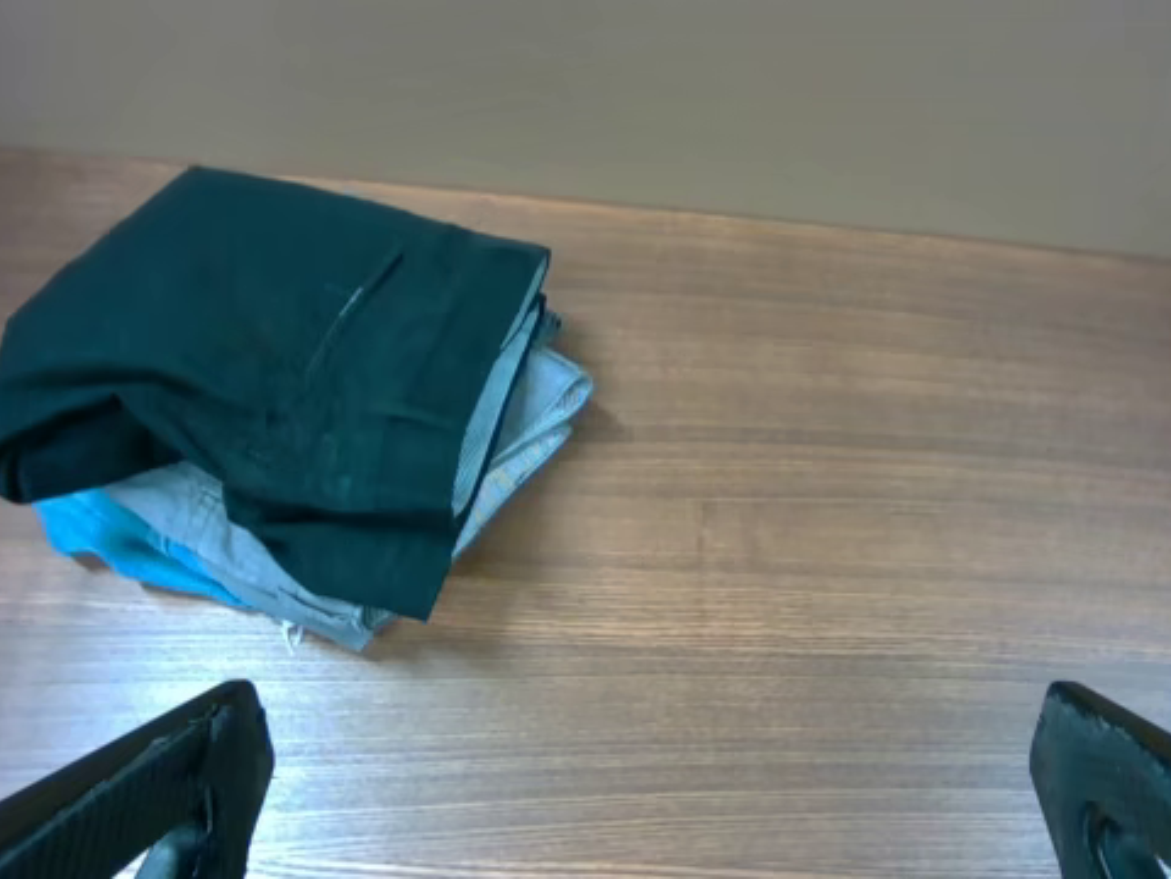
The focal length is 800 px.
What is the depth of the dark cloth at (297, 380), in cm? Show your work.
Physical size ≈ 24.2 cm
Edge pixels: (30, 300), (465, 430)
Size in the image = √((465 - 30)² + (430 - 300)²) = 454 px
Depth = focal length × physical size / size in the image = 800 × 24.2 / 454 = 42.6 cm
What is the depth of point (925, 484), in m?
0.571
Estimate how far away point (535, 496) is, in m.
0.525
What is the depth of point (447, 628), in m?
0.472
